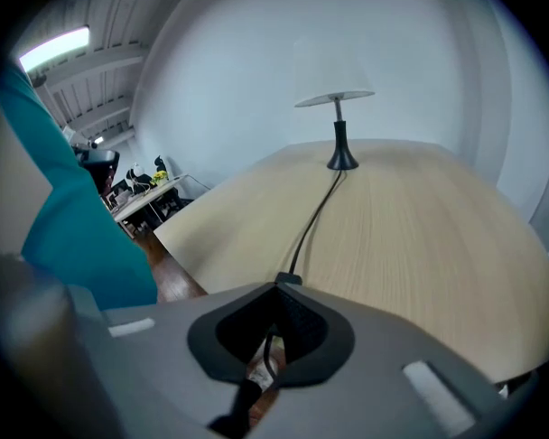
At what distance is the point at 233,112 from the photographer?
0.987 metres

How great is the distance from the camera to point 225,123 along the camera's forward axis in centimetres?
108.6

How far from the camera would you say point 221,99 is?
3.083ft

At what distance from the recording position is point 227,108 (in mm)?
984

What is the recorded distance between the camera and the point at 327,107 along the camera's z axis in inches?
26.11

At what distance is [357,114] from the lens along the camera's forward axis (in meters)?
0.570

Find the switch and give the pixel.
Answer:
(288,278)

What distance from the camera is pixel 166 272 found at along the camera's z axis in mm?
1483
